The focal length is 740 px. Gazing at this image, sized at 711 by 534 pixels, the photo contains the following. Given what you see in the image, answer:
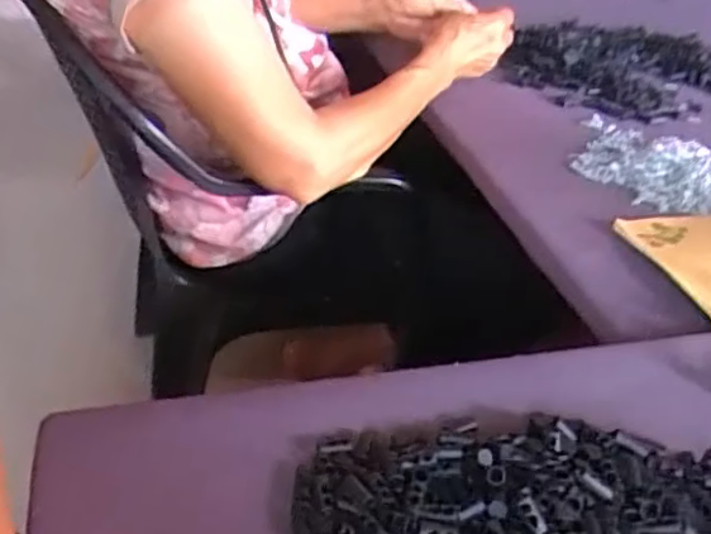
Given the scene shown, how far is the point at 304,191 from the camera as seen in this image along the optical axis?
65.6cm

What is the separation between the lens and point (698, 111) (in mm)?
846

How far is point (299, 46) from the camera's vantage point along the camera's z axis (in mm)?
770

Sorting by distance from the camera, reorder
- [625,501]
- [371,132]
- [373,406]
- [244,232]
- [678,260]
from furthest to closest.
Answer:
[244,232]
[371,132]
[678,260]
[373,406]
[625,501]

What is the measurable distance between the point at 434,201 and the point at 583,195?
0.143 meters

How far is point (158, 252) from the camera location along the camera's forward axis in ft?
2.794

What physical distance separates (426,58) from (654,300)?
1.129 ft

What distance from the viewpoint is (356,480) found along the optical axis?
36.2cm

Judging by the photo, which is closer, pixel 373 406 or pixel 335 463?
pixel 335 463

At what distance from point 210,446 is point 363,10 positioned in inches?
27.26

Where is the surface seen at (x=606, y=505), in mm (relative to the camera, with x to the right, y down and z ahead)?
(119, 113, 354)

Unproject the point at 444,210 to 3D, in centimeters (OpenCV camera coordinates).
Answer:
(9.0, -5.6, 75.6)

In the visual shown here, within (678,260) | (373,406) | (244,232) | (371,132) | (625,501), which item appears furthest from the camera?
(244,232)

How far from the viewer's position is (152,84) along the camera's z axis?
692 mm

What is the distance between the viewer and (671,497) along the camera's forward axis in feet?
1.219

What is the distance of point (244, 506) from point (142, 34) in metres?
0.397

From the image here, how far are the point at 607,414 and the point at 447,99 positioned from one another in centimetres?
45.5

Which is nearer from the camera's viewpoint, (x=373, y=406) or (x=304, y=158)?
(x=373, y=406)

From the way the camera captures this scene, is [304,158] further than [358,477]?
Yes

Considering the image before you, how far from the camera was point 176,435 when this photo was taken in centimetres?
38.7

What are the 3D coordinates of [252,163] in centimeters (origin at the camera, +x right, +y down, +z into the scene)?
(-9.0, -9.0, 64.9)

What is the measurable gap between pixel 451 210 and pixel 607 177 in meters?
0.152

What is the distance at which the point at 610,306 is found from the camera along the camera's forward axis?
0.562m
